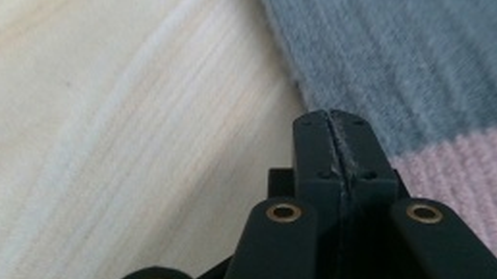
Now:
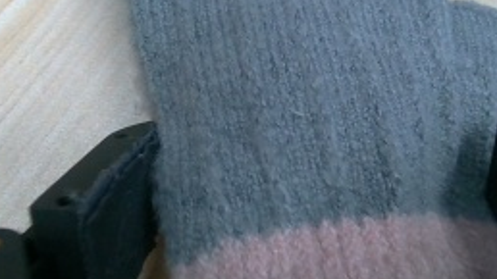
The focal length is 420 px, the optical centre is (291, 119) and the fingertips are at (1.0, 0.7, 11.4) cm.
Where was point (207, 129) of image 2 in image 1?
[357, 86]
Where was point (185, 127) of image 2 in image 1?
[336, 87]
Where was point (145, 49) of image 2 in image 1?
[289, 33]
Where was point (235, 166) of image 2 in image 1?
[386, 108]
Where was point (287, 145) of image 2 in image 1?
[419, 89]
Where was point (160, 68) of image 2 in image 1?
[303, 46]
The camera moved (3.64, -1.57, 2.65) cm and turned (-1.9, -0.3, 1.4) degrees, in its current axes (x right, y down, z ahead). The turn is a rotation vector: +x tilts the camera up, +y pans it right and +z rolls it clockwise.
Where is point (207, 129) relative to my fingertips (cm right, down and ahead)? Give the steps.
In image 1: (357, 86)
Lens distortion: small
With the camera's turn undone = (357, 86) rotated by (1.9, 0.3, -1.4) degrees = (358, 70)
Shift in x = 358 - 207 = 151 px
Pixels from centre = 358 - 291 = 67 px
Depth = (focal length × move right - pixels from centre × move ahead) / shift = (420 × 3.64 - 67 × 2.65) / 151 = (1528.8 - 177.55) / 151 = 1351.25 / 151 = 8.9 cm
Right of the camera = (x - centre x) × depth / focal length = (207 - 291) × 8.9 / 420 = -1.8 cm
Down from the camera = (y - centre y) × depth / focal length = (129 - 119) × 8.9 / 420 = 0.2 cm
From the fingertips = (right, down, depth) - fingertips = (-1.8, 0.2, 8.9) - (1.0, 0.7, 11.4) = (-2.8, -0.5, -2.5) cm
Between the fingers? maybe
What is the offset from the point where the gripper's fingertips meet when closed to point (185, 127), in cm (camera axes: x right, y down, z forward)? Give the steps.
In image 1: (336, 87)
Lens distortion: small
With the camera's turn undone = (336, 87) rotated by (1.9, 0.3, -1.4) degrees = (337, 72)
Shift in x = 337 - 185 = 152 px
Pixels from centre = 337 - 291 = 46 px
Depth = (focal length × move right - pixels from centre × move ahead) / shift = (420 × 3.64 - 46 × 2.65) / 152 = (1528.8 - 121.9) / 152 = 1406.9 / 152 = 9.3 cm
Right of the camera = (x - centre x) × depth / focal length = (185 - 291) × 9.3 / 420 = -2.3 cm
Down from the camera = (y - centre y) × depth / focal length = (127 - 119) × 9.3 / 420 = 0.2 cm
From the fingertips = (right, down, depth) - fingertips = (-2.3, 0.2, 9.3) - (1.0, 0.7, 11.4) = (-3.3, -0.5, -2.1) cm
Between the fingers? maybe
